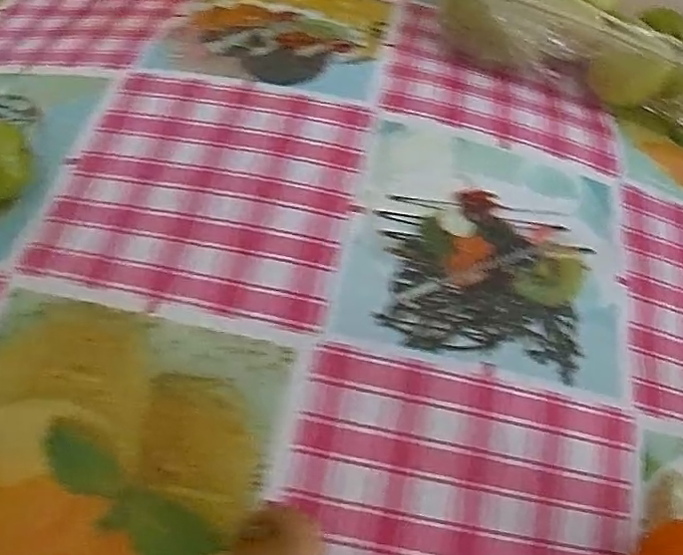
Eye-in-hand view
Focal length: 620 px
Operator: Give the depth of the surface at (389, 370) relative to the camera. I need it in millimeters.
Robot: About 211 mm.
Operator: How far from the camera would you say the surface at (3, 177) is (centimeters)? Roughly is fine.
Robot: Roughly 22 cm from the viewpoint.
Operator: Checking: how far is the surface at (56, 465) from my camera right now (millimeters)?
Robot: Its depth is about 178 mm.
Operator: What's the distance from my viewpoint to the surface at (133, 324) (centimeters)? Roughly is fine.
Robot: Roughly 21 cm from the viewpoint.
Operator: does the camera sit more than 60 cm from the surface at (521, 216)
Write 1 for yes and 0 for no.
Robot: 0
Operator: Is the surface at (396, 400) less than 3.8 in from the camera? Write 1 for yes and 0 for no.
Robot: 0
